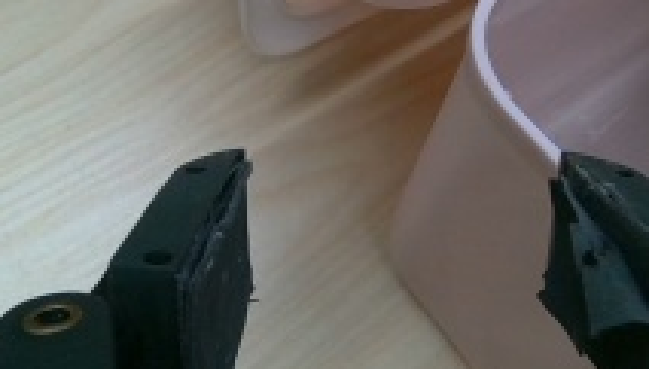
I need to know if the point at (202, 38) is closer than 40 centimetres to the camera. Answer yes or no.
Yes

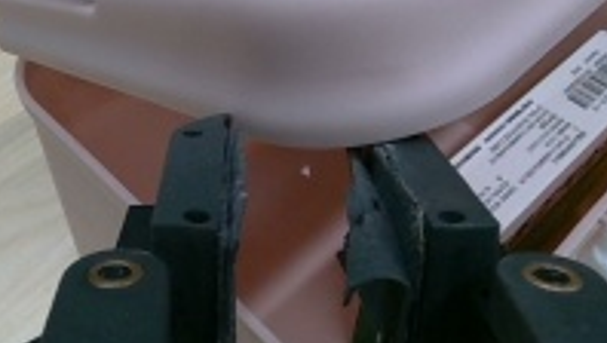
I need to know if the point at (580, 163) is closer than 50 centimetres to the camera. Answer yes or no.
Yes

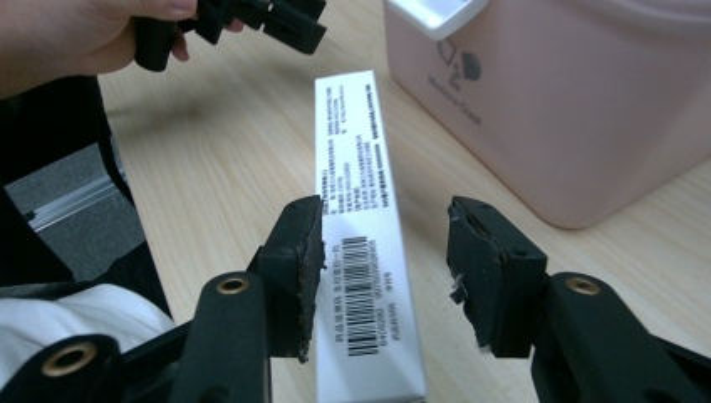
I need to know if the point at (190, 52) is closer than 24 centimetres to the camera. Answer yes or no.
No

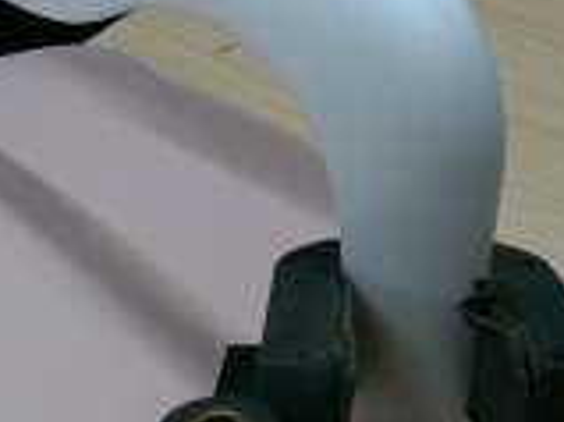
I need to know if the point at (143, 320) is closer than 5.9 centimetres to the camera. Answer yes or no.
No

